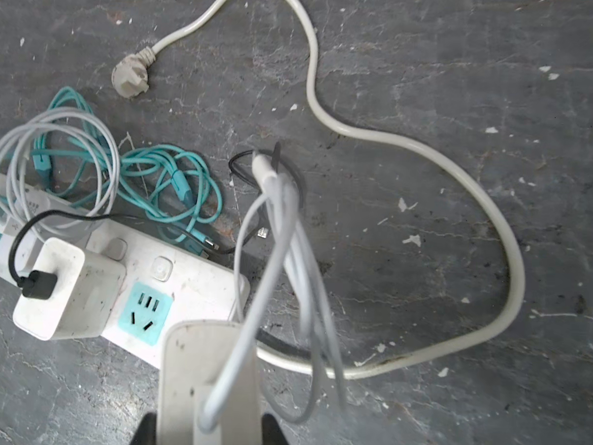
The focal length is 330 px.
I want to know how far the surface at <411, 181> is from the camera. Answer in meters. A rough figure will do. 0.27
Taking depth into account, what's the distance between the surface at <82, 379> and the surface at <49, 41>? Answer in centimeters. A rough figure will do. 34
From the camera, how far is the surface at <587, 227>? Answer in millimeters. 256
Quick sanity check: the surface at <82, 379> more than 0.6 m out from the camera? No
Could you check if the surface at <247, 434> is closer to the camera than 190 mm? Yes
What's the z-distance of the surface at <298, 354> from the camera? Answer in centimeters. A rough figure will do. 24
